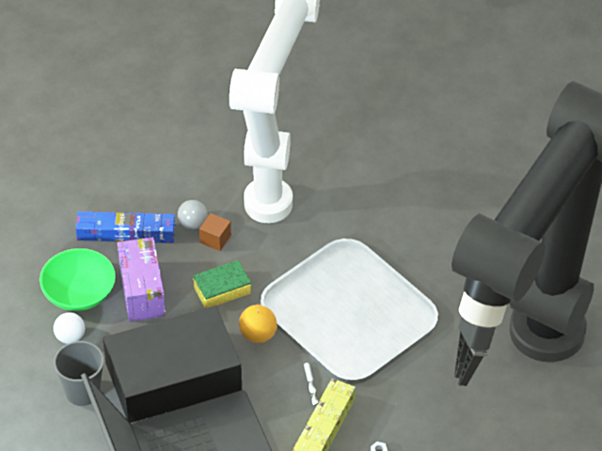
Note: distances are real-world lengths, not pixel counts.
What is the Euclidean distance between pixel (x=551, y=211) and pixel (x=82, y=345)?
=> It comes to 0.91 m.
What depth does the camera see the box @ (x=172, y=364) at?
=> Roughly 4.16 m from the viewpoint.
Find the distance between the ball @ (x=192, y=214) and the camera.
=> The depth is 4.42 m.
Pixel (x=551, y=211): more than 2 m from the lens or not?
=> Yes
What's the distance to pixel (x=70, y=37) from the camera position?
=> 4.79 m from the camera.
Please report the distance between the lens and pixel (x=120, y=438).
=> Maybe 4.00 m.
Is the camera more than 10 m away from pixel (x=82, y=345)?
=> No
